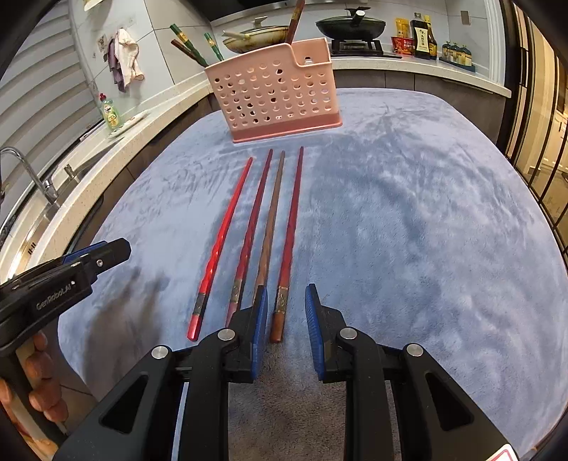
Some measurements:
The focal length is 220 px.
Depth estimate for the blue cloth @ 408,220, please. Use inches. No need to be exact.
7in
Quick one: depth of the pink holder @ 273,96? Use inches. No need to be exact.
11in
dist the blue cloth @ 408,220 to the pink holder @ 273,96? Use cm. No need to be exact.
25cm
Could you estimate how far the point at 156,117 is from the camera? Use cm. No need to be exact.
48cm
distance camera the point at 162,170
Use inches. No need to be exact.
14in
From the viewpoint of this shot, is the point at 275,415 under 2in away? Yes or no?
No
